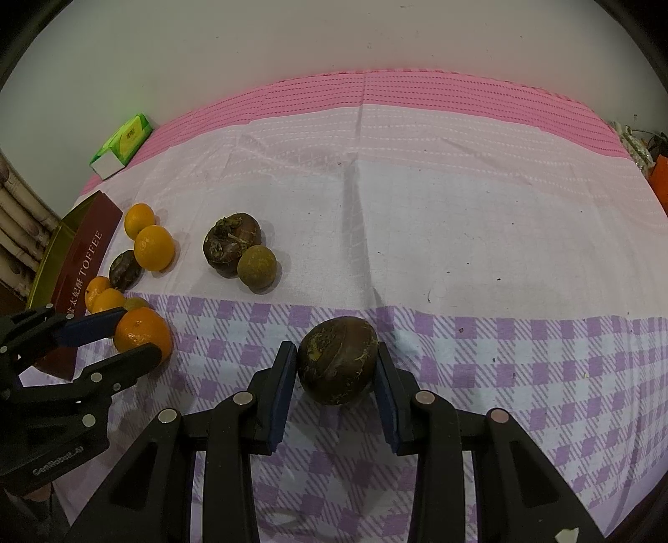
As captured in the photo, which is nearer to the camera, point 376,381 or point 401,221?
point 376,381

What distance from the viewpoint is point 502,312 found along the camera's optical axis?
124 mm

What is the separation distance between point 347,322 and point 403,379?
0.115ft

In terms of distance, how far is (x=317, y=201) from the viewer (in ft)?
0.597

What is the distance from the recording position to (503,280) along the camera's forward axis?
13.2 centimetres

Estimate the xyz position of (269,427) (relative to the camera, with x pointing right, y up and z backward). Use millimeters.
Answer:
(-19, -44, -68)

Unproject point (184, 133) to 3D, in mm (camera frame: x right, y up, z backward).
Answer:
(-246, 249, -321)

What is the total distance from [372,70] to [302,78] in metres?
0.114

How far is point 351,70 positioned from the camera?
0.306 metres

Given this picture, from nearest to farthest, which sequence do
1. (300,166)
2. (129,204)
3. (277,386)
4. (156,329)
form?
(277,386)
(156,329)
(300,166)
(129,204)

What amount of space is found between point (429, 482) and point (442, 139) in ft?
0.820

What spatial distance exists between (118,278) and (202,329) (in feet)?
0.355

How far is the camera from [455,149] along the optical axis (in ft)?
0.619

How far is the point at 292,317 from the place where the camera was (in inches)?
5.72

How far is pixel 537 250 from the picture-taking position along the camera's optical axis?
0.443ft

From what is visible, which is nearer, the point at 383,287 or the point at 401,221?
the point at 383,287

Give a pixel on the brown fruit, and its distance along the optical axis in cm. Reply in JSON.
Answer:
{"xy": [337, 360], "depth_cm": 9.9}

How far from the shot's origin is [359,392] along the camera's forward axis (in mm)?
101
